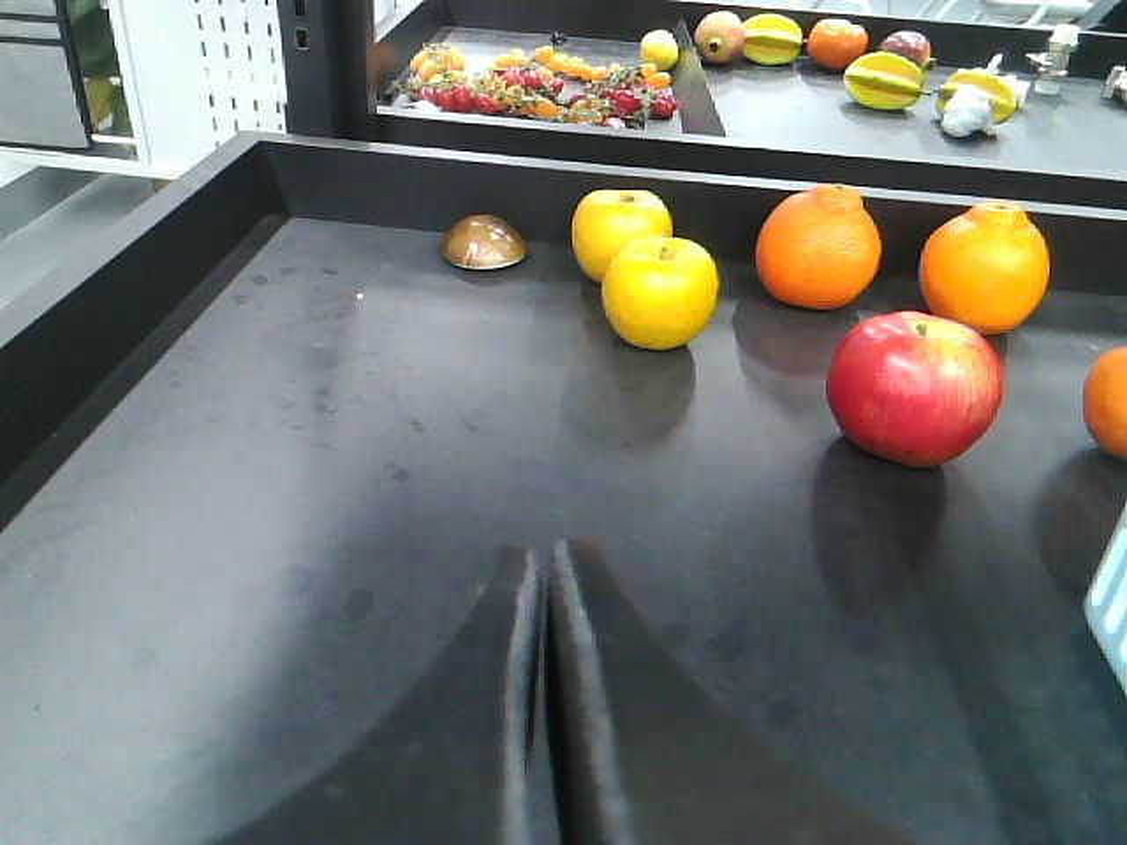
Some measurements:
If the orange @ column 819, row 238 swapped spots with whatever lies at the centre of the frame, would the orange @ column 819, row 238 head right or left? left
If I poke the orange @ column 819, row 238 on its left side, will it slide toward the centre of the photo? no
